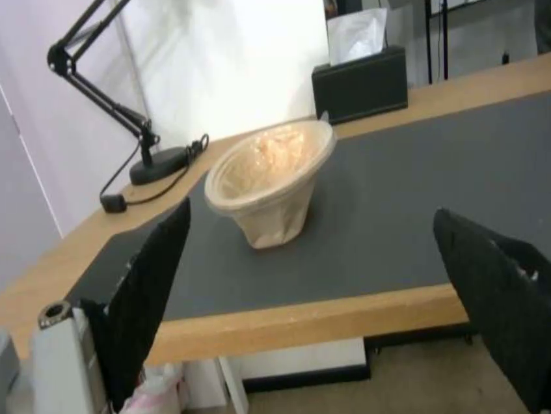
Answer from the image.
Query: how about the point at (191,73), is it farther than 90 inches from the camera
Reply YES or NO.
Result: NO
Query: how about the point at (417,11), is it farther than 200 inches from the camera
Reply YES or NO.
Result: NO
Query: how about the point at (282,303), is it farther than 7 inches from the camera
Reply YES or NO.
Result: YES
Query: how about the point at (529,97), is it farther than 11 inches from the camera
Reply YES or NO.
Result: YES
